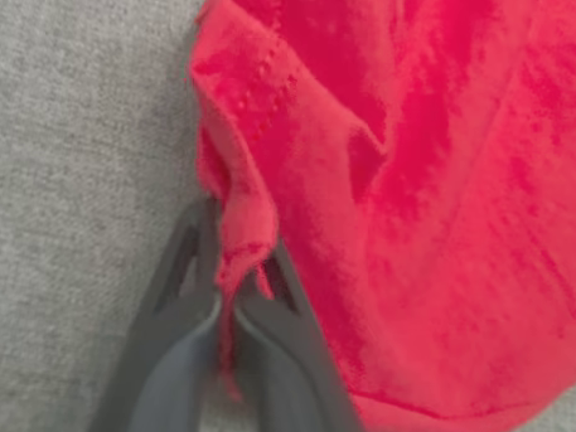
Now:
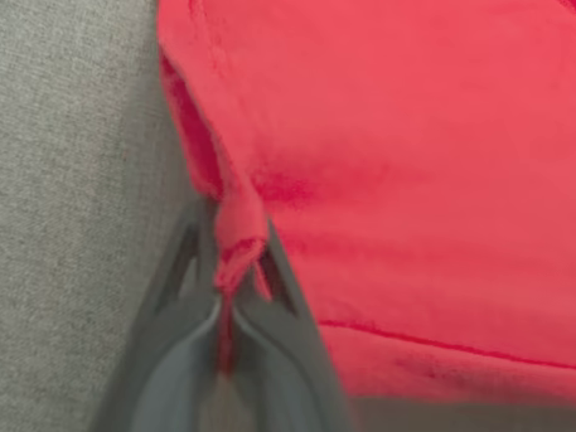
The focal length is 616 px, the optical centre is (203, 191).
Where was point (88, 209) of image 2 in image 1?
out of view
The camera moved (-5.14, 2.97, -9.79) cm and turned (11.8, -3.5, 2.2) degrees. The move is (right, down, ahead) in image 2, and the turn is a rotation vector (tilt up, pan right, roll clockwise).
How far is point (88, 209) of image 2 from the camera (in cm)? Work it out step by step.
Same point in image 1: out of view, so can't triangulate
Depth ~ 17.4 cm
